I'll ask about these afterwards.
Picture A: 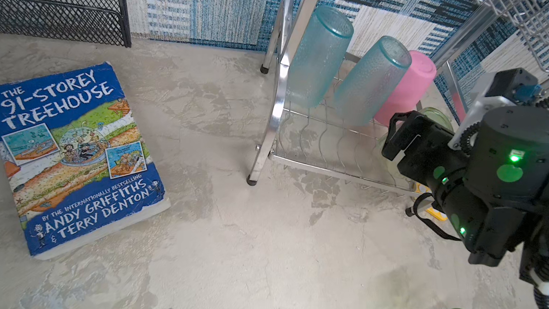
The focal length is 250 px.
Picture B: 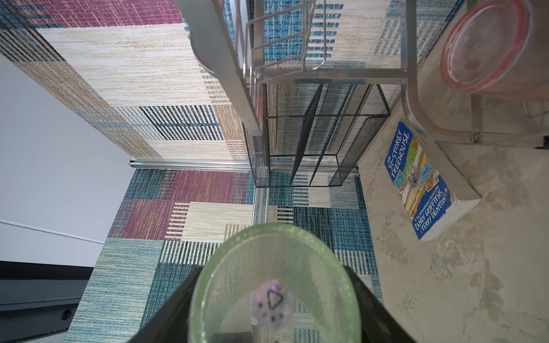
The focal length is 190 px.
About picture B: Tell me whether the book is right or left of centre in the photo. right
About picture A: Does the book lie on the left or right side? left
